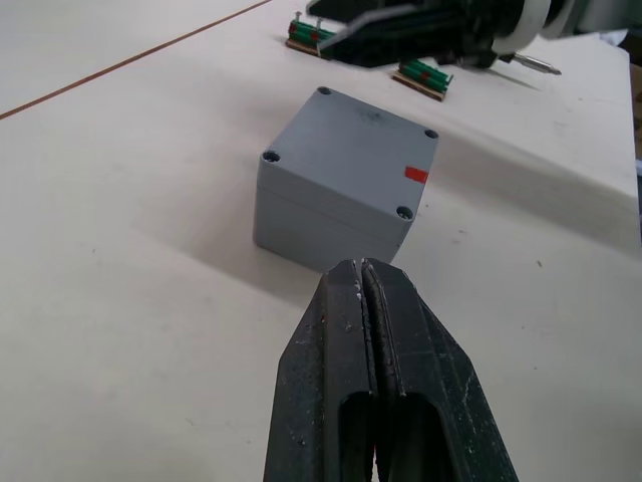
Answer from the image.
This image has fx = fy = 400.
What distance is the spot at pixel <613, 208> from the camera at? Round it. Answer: 30 centimetres.
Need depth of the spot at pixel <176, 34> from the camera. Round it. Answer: 32 centimetres.
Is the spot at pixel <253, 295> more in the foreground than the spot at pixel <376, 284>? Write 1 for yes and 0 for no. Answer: 0
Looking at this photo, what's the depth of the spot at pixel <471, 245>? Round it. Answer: 24 centimetres.
